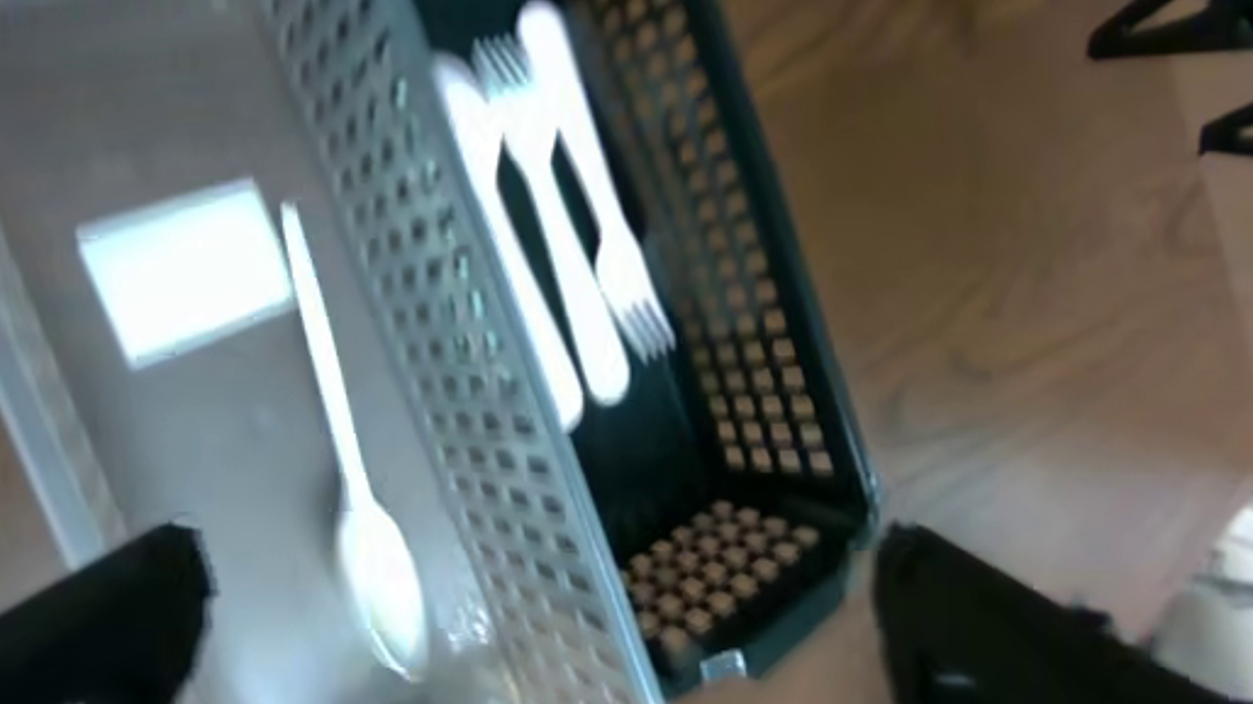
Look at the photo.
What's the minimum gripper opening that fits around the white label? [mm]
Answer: 59
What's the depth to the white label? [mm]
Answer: 269
